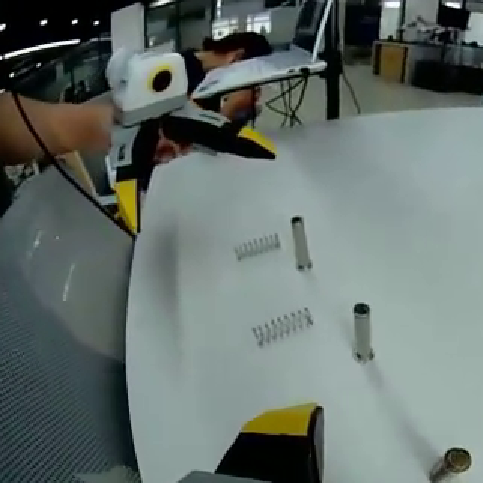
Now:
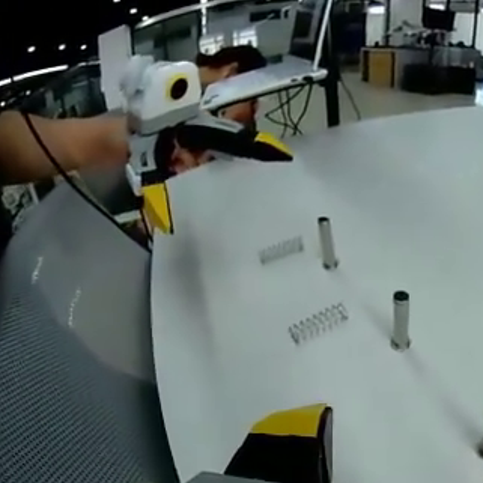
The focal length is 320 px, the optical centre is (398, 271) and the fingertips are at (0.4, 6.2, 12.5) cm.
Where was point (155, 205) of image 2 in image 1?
[125, 203]
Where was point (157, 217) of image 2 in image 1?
[126, 215]
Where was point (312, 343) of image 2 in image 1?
[275, 347]
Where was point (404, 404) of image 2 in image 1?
[360, 417]
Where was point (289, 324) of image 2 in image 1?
[254, 325]
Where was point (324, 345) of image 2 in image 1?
[287, 350]
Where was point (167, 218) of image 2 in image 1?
[135, 218]
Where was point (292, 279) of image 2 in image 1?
[265, 277]
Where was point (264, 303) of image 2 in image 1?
[234, 300]
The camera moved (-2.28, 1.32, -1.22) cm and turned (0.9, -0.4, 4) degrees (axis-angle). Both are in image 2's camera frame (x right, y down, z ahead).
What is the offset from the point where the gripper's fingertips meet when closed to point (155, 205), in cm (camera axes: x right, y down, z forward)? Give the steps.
In image 1: (125, 203)
Lens distortion: too large to triangulate
Depth ≈ 18.7 cm
Right of the camera ≈ -18.5 cm
Down from the camera ≈ -5.0 cm
From the fingertips = (right, down, depth) - fingertips = (-18.5, -5.0, 18.7) - (0.4, 6.2, 12.5) = (-18.9, -11.2, 6.2) cm
Is that point where the fingertips would close? no
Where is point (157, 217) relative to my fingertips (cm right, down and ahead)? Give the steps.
In image 1: (126, 215)
Lens distortion: too large to triangulate
Depth ≈ 18.6 cm
Right of the camera ≈ -18.1 cm
Down from the camera ≈ -4.1 cm
From the fingertips = (right, down, depth) - fingertips = (-18.1, -4.1, 18.6) - (0.4, 6.2, 12.5) = (-18.5, -10.3, 6.1) cm
Is that point where the fingertips would close? no
